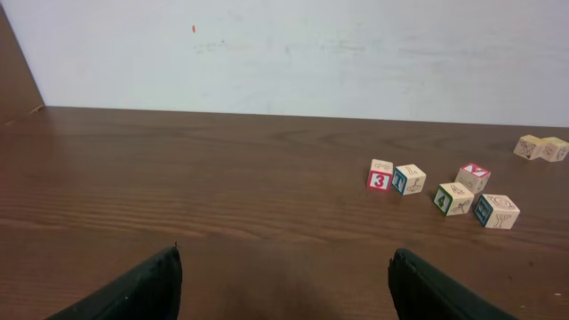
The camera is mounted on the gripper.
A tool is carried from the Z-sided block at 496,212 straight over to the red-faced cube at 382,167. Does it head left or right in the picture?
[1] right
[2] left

2

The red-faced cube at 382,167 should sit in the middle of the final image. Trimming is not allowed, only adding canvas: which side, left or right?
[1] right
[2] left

1

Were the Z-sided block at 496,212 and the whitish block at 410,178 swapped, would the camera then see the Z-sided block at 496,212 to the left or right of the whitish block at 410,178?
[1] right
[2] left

2

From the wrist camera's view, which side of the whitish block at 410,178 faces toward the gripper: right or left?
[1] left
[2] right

1

